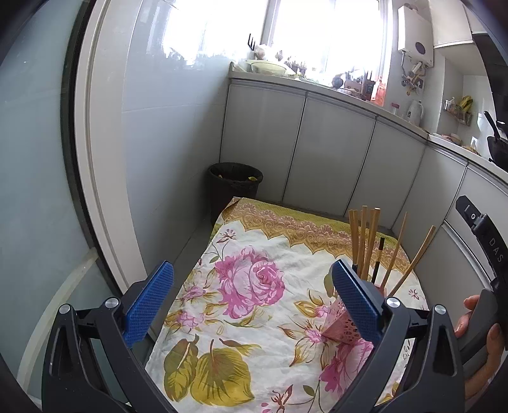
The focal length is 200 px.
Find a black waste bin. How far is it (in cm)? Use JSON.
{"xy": [223, 181], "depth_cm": 80.3}
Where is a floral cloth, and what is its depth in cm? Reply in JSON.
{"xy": [240, 343], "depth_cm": 25.4}
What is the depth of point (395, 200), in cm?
101.5
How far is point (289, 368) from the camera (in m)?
0.22
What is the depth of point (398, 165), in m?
0.91
